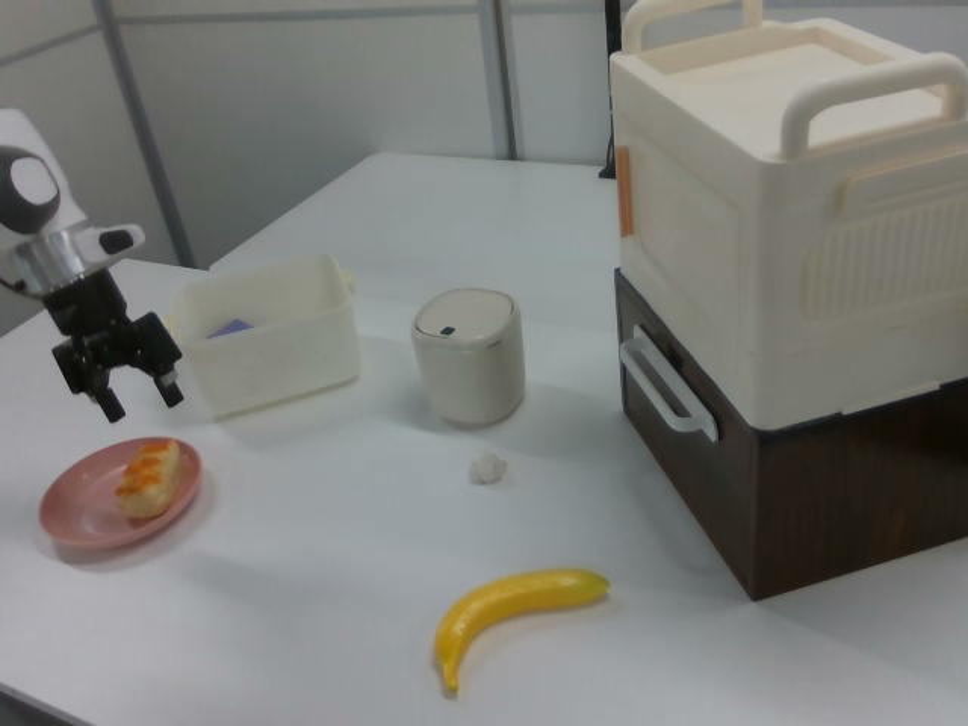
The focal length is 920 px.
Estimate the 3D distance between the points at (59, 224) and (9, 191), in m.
0.099
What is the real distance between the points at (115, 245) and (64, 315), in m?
0.091
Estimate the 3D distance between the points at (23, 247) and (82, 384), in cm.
18.2
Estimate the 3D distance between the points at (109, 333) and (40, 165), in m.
0.190
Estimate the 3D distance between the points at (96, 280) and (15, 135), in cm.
16.1
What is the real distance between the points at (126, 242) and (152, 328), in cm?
9.5
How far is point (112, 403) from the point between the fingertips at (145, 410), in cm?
4.7
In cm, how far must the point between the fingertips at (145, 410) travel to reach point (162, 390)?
5.4
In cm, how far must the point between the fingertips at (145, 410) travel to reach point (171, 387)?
6.0
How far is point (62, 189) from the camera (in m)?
0.957
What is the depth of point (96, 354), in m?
1.011
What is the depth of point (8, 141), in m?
0.899
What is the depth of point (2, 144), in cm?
88.6
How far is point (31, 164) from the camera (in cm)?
88.4
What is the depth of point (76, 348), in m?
1.022
